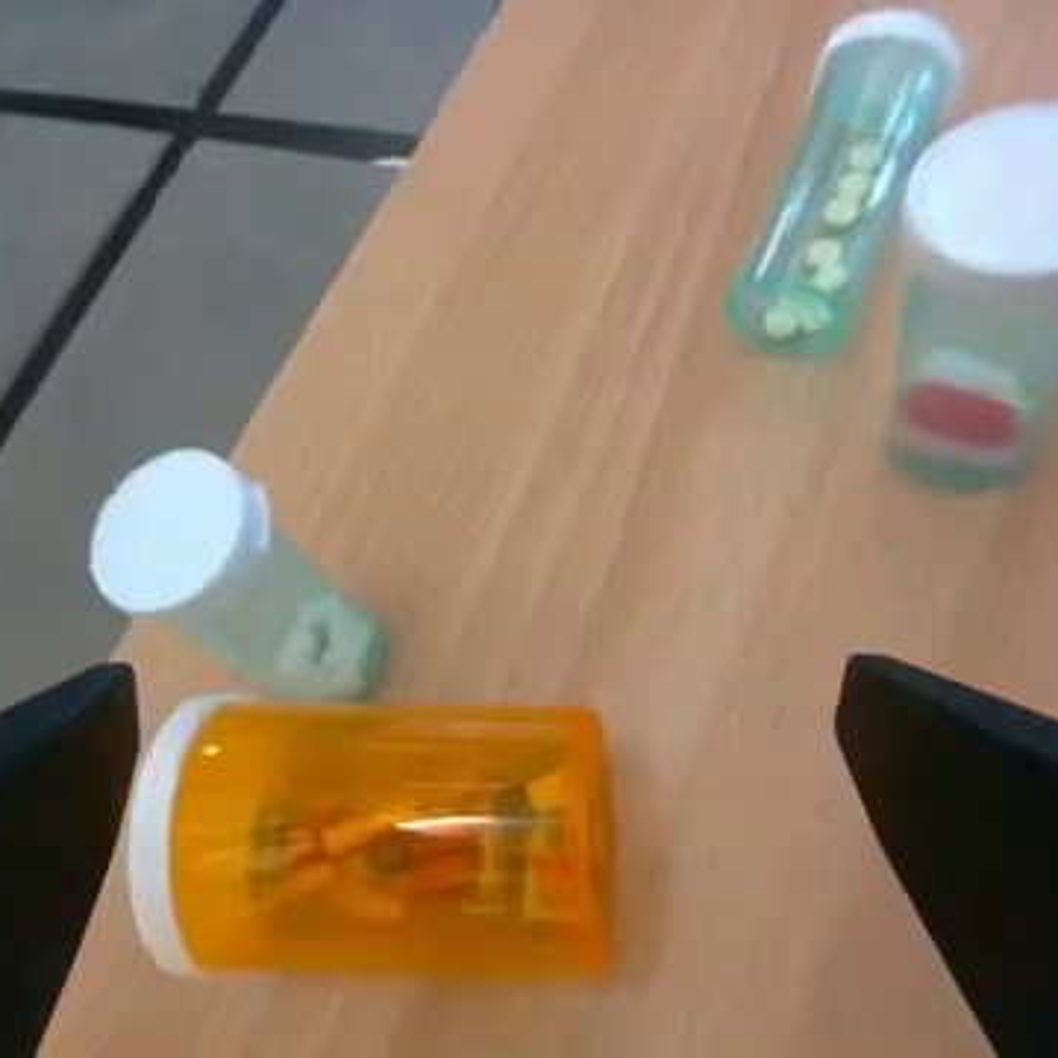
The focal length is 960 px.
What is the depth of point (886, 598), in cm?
15.8
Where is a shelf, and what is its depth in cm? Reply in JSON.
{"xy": [686, 559], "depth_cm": 17.3}
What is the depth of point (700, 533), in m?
0.17
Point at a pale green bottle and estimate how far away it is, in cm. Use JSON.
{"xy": [221, 574], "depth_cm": 13.4}
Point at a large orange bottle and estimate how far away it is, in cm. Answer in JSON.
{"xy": [368, 839], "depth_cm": 13.9}
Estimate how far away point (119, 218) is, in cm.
185.5
